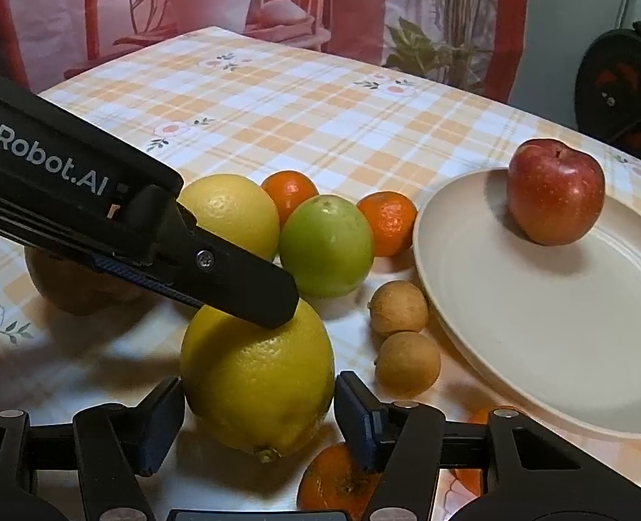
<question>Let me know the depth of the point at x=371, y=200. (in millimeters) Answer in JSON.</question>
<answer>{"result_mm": 242}</answer>
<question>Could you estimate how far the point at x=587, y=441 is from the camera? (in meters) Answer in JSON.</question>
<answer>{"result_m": 0.167}</answer>
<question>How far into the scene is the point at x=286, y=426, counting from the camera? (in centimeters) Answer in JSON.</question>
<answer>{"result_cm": 12.5}</answer>
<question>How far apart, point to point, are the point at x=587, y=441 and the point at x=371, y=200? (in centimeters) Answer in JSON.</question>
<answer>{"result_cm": 16.2}</answer>
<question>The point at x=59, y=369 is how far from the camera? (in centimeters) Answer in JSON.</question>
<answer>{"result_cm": 18.3}</answer>
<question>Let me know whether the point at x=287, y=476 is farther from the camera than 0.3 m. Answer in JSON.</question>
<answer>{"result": false}</answer>
